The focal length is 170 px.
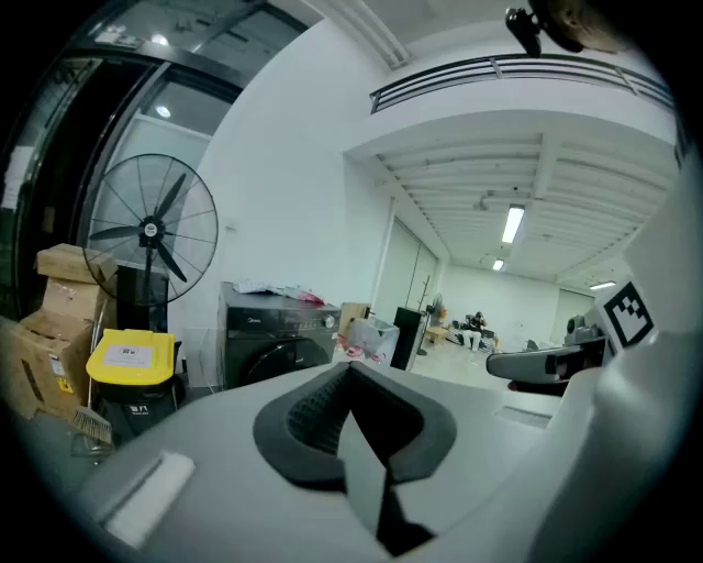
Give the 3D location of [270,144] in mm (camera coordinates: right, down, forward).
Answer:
(-631, -1077, 1013)

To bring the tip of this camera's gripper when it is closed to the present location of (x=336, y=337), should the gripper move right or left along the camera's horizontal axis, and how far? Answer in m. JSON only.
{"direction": "left", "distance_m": 0.087}

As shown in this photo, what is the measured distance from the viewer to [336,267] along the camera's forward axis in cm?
177.4

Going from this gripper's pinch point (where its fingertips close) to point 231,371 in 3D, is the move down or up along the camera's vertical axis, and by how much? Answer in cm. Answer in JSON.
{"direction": "down", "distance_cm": 30.2}

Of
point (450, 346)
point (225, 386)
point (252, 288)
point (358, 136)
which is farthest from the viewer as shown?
point (450, 346)

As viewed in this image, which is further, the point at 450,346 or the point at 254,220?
the point at 450,346

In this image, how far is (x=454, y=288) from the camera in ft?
15.43

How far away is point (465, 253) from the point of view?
4.24m

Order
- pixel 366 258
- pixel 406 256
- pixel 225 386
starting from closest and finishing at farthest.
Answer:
pixel 225 386 → pixel 366 258 → pixel 406 256

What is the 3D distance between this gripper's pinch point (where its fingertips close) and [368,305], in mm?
2204

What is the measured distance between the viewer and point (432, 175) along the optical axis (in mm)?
1809

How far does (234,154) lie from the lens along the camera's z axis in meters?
0.86

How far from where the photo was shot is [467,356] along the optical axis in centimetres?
324.3

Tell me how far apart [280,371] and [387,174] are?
242.6cm

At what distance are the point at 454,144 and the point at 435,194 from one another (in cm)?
101.4

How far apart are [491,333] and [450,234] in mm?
2989

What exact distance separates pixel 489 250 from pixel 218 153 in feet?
16.43

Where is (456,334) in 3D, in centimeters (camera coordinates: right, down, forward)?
(307.0, 157.9, 419.3)

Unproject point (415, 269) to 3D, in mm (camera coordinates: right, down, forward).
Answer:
(1486, -241, 3614)

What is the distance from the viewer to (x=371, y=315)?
231.0cm

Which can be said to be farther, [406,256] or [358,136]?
[406,256]

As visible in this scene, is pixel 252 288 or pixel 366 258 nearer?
pixel 252 288

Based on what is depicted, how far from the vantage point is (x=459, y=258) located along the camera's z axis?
4714 mm

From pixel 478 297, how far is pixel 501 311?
0.80m

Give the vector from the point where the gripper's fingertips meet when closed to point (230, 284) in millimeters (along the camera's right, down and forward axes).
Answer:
(-681, -32, 695)

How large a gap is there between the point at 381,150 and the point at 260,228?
4.469ft

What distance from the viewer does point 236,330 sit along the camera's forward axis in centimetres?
52.3
